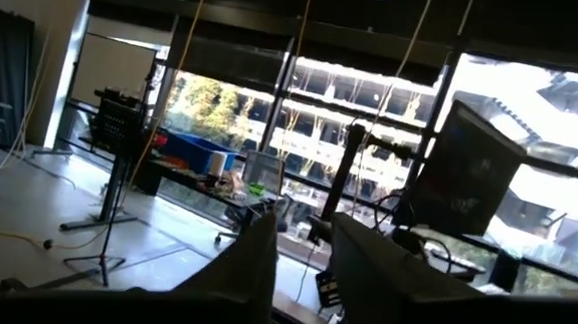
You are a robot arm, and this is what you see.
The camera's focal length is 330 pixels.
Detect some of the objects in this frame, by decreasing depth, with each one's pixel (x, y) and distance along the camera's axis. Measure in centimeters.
white board: [103, 63], 437.7 cm
office chair: [262, 169], 331.3 cm
green object: [256, 190], 264.1 cm
blue plastic bin: [197, 151], 255.3 cm
paper roll: [218, 158], 255.0 cm
black light stand: [117, 127], 247.5 cm
black monitor: [471, 166], 101.2 cm

